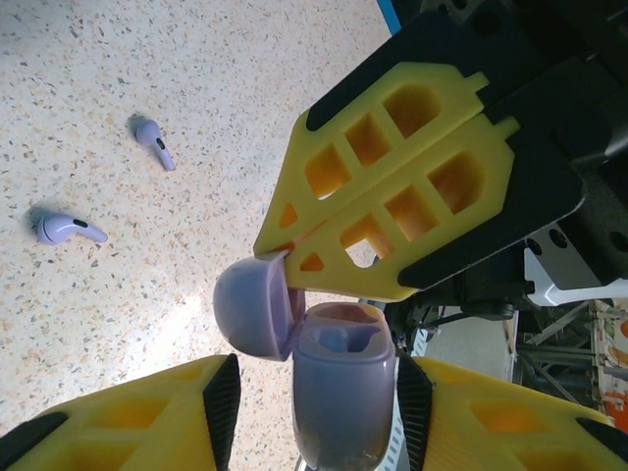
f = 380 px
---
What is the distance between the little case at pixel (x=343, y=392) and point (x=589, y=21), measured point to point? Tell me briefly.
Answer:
I get 0.087 m.
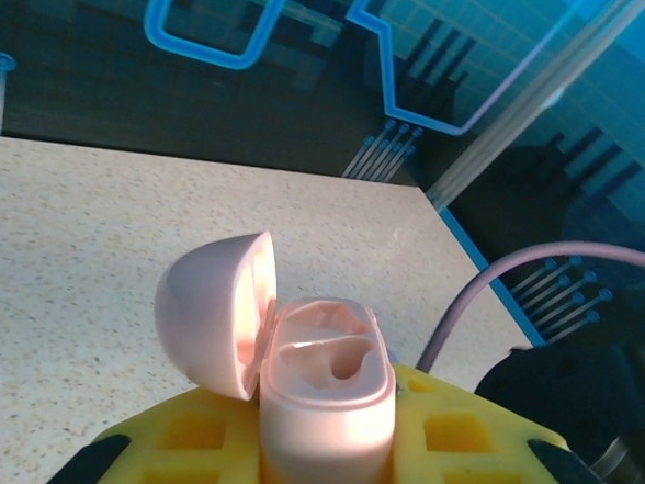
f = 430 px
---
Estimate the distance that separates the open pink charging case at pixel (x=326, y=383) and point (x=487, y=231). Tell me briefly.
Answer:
Approximately 0.875 m.
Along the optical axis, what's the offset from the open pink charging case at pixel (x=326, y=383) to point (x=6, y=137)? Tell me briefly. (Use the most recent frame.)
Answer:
By about 0.381 m.
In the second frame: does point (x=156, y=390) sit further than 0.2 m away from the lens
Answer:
yes
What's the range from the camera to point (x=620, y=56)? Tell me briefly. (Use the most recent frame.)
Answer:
0.692 m or so.
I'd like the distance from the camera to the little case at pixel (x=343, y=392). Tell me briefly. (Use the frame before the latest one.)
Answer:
The little case at pixel (x=343, y=392) sits about 0.078 m away.
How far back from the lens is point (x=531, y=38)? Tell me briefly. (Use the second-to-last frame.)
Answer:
Somewhere near 0.081 m.
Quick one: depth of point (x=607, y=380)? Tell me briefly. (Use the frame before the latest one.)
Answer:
That's 2.722 m.
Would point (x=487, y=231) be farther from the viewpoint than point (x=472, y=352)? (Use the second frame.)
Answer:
yes
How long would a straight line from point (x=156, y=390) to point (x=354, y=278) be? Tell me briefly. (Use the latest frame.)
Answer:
approx 0.313 m
